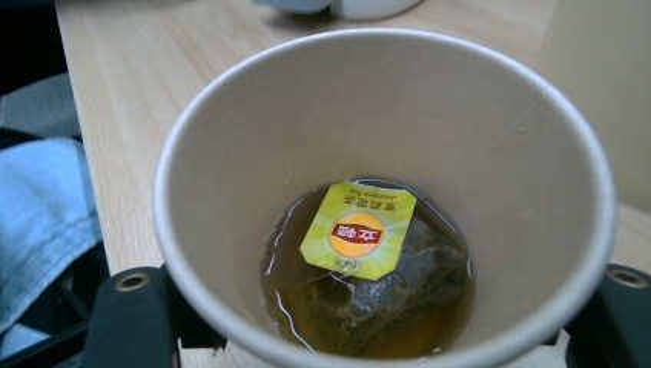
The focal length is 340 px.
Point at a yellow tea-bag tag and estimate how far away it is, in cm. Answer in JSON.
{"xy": [353, 241], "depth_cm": 8.0}
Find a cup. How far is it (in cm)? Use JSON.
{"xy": [403, 105], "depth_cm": 7.3}
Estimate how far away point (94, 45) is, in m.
0.283
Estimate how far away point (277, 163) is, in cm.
7.8
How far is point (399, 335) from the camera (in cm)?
7.0
